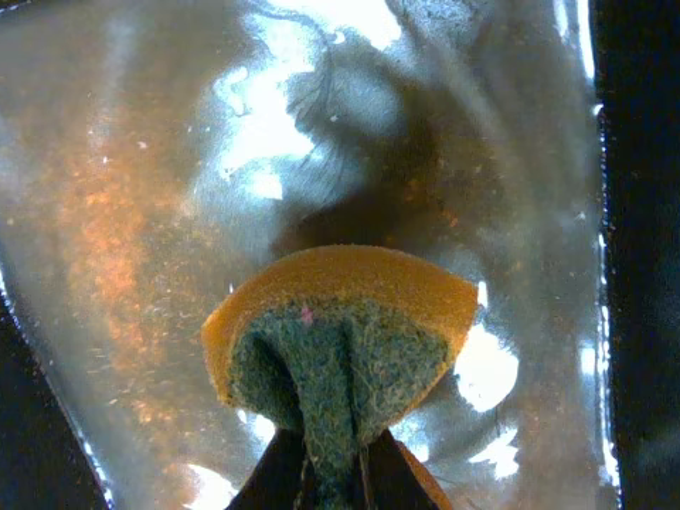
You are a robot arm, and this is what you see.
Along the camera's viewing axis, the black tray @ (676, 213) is 3.7 in out.
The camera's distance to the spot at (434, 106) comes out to 4.6 in.
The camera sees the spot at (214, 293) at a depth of 5.3 in.
